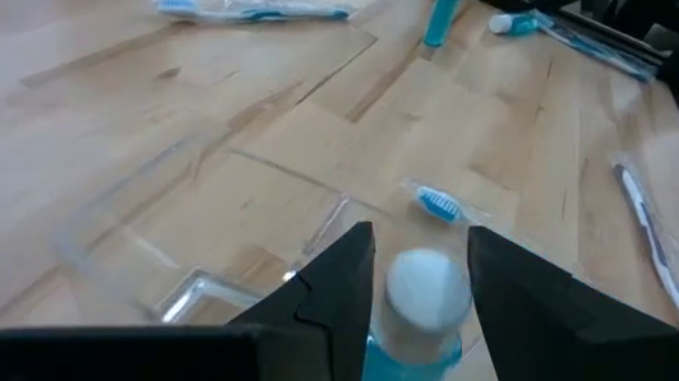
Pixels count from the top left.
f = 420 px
As seen by the hand camera, should the hand move up or down to line up on the teal tube at (416, 317)? Reply in plain English. Answer: Down.
From the camera, how far is the teal tube at (416, 317)? A rough figure will do. Reply in plain English. Answer: It's roughly 10 cm from the lens.
